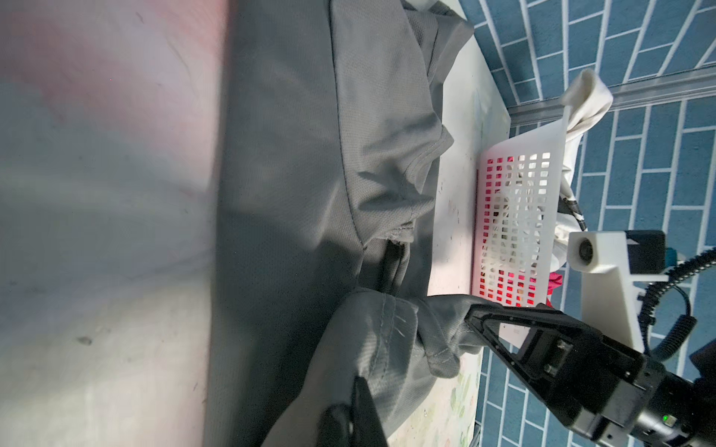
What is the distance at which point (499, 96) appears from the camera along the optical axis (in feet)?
1.533

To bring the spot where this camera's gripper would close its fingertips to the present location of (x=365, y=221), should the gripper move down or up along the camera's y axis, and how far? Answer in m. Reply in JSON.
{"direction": "up", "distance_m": 0.063}

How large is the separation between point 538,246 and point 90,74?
1.439 feet

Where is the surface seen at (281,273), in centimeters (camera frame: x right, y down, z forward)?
(-3.4, 1.4, 12.7)

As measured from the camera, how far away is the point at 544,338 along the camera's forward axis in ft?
0.626

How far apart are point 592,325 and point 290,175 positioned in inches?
10.32

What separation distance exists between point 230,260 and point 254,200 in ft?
0.093

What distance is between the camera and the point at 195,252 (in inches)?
4.35

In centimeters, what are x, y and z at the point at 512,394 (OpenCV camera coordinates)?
(40.7, 34.8, 62.0)

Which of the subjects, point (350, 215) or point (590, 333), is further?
point (590, 333)

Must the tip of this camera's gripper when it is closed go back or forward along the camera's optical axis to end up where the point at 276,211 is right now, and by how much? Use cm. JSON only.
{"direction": "forward", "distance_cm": 2.7}

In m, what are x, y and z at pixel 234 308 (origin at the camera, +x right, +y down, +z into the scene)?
(-0.055, 0.029, 0.120)

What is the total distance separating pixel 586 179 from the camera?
1.727 feet

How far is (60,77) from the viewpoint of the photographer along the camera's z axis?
7.8 cm

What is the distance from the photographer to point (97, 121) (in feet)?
0.278

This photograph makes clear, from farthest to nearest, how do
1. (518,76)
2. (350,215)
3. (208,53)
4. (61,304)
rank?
1. (518,76)
2. (350,215)
3. (208,53)
4. (61,304)

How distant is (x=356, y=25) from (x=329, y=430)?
187 mm

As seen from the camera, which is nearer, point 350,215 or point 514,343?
point 350,215

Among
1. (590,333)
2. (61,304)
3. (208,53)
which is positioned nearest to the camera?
(61,304)

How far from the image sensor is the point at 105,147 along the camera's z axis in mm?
87

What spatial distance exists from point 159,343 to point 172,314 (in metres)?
0.011

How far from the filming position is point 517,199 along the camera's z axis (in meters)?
0.360

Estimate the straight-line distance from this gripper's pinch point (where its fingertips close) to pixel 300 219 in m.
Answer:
0.074

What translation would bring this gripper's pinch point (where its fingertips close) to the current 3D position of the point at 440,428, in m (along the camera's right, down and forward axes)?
(0.152, 0.233, 0.317)

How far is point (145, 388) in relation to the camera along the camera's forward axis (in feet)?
0.336

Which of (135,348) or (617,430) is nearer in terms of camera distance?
(135,348)

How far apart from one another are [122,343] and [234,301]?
41 millimetres
